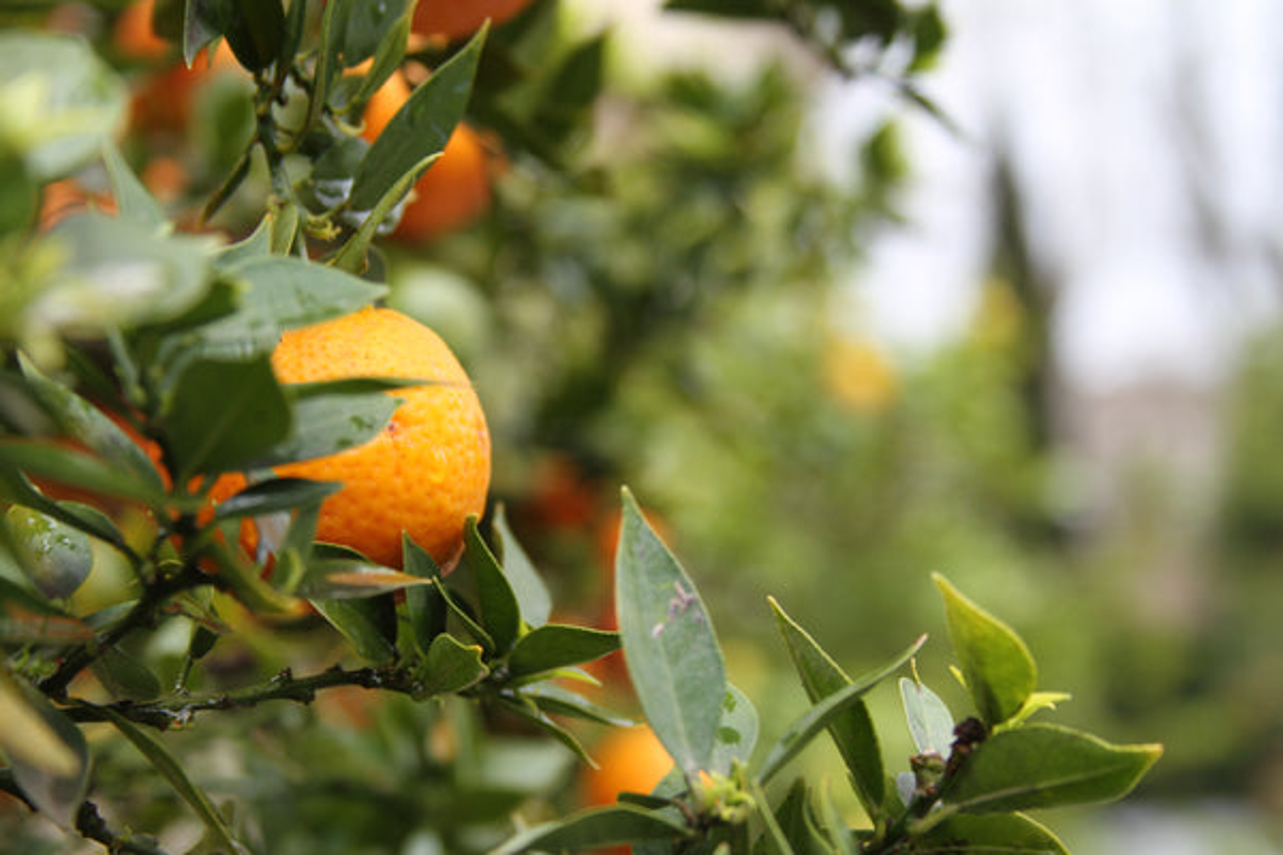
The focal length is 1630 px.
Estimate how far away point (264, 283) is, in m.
0.31
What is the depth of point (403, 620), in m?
0.37
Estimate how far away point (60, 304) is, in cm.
26.0
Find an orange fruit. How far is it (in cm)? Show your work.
Location: (407, 447)
Endpoints: (356, 313), (443, 569)
Size in pixels = √((443 − 356)² + (569 − 313)²) = 270 px
Physical size ≈ 6.2 cm
Depth = focal length × physical size ÷ size in pixels = 1630 × 6.2 ÷ 270 = 37.4 cm
